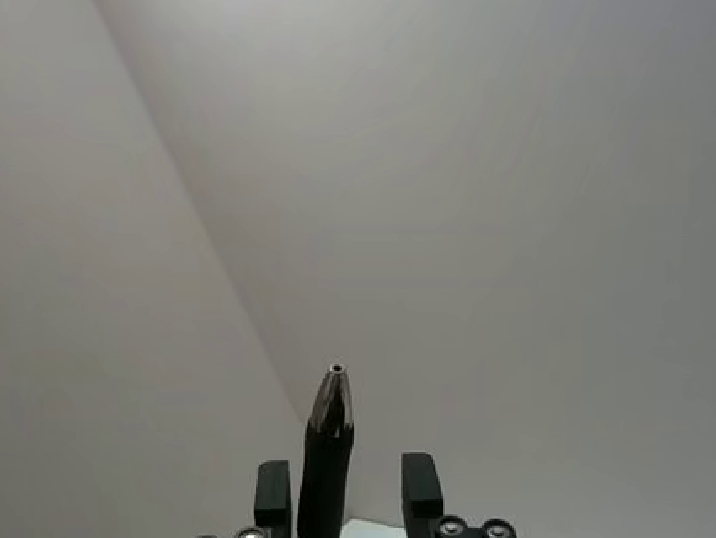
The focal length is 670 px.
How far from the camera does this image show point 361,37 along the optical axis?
586 millimetres

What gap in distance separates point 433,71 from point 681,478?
1.323ft

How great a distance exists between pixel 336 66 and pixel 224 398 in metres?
0.442

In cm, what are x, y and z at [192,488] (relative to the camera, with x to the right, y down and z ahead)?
(-19.7, 26.1, 77.4)

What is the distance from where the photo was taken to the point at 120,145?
2.531 ft

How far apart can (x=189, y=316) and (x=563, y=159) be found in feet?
1.634

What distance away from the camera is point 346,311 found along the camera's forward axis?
0.777 metres

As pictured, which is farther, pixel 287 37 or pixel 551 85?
pixel 287 37

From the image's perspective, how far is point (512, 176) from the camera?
54.1 cm

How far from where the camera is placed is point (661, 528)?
1.998 feet

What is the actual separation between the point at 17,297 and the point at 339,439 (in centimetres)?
59.6

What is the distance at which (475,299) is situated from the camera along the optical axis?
24.55 inches

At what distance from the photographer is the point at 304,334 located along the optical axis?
0.855 metres

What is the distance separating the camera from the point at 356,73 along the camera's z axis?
608mm

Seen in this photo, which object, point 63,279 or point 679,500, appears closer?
point 679,500

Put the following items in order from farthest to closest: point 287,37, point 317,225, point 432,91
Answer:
1. point 317,225
2. point 287,37
3. point 432,91

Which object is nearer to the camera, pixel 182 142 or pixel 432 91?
pixel 432 91

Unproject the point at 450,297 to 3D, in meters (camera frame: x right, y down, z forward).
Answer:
(0.089, 0.028, 0.647)

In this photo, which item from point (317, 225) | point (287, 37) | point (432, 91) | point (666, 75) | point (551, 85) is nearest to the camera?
point (666, 75)

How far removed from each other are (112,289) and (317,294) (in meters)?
0.236

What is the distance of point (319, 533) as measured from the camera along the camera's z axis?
0.535 feet

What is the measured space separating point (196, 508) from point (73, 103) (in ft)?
1.594

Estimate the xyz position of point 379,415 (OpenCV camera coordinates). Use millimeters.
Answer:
(26, 181, 816)
